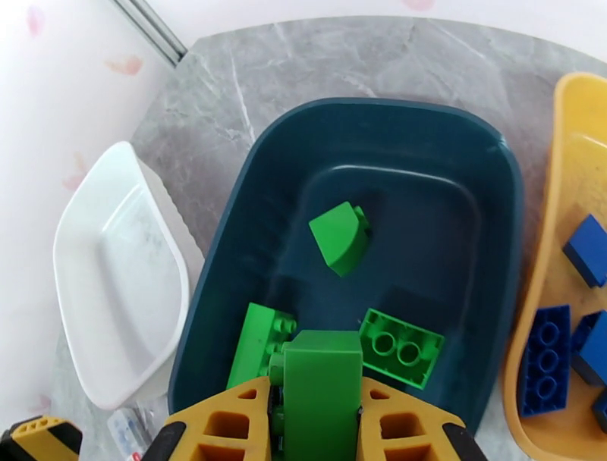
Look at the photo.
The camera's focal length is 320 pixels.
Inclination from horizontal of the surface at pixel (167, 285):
1°
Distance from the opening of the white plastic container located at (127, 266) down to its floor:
2.5 inches
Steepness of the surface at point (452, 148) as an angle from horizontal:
82°
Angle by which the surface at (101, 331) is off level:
85°
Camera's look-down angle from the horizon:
60°
